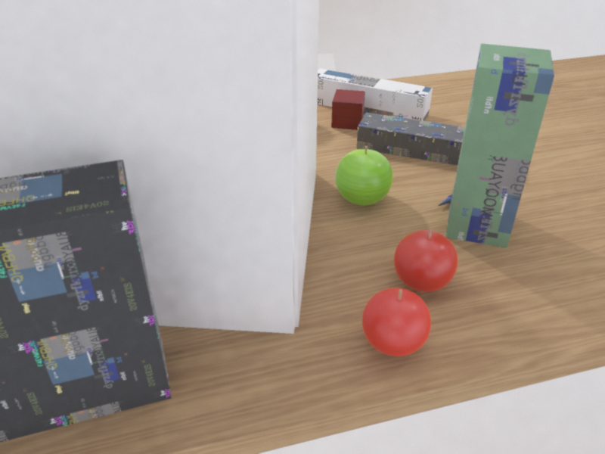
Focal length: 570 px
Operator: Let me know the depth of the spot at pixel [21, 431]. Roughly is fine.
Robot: 18 in
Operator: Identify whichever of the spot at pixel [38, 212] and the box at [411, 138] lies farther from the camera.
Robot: the box at [411, 138]
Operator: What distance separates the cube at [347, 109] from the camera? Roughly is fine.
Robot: 34 in
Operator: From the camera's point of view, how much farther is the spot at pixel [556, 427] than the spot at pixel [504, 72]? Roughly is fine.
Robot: 37 in
